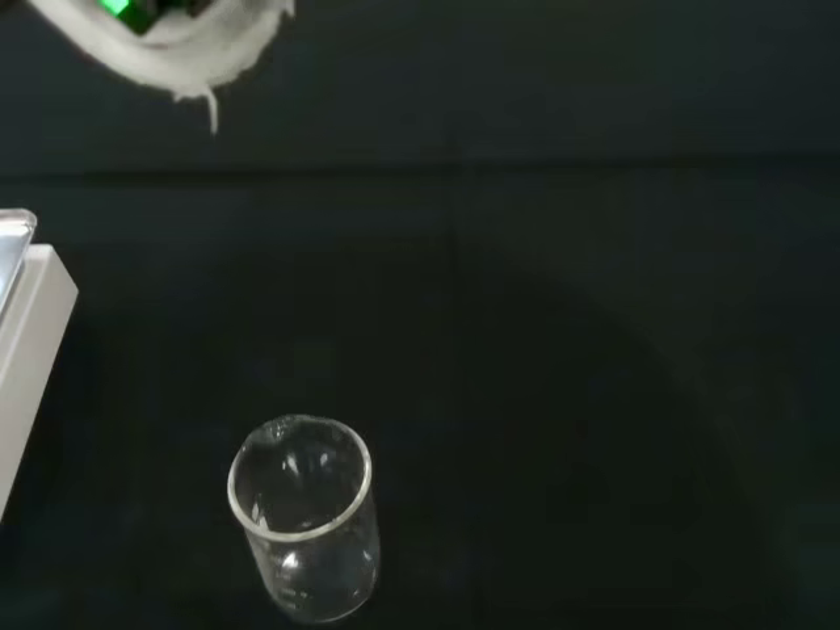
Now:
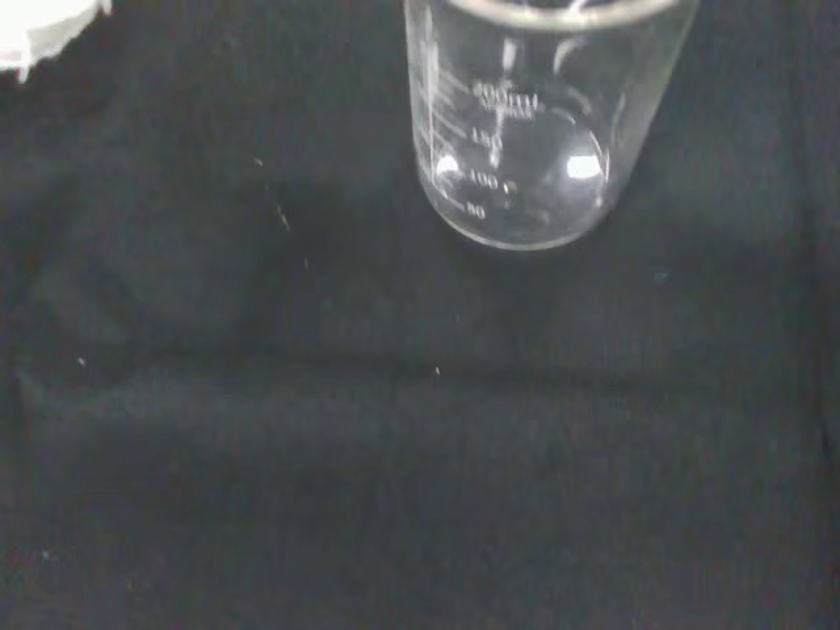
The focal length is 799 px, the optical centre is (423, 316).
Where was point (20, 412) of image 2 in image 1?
out of view
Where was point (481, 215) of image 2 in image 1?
[307, 605]
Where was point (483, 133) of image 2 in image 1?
[294, 571]
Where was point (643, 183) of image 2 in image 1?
[401, 574]
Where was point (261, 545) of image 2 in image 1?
out of view
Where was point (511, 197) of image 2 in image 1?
[318, 596]
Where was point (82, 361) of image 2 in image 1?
out of view
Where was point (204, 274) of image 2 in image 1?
out of view
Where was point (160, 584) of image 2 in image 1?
out of view
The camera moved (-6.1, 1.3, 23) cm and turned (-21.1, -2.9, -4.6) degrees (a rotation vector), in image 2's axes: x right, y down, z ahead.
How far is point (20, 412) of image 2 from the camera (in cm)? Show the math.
In image 1: out of view, so can't triangulate
Depth by eye ~ 22.9 cm
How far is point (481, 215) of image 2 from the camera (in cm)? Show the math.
In image 1: (307, 605)
Lens distortion: small
Corrected for the turn = (307, 605) rotated by (21.1, 2.9, 4.6) degrees = (344, 291)
Disparity in x = 344 - 481 = -137 px
Pixels from centre = 344 - 423 = -79 px
Depth = (focal length * move right - pixels from centre * move ahead) / disparity = (799 * (-6.1) - (-79) * 23) / (-137) = (-4873.9 - (-1817)) / (-137) = -3056.9 / (-137) = 22.3 cm
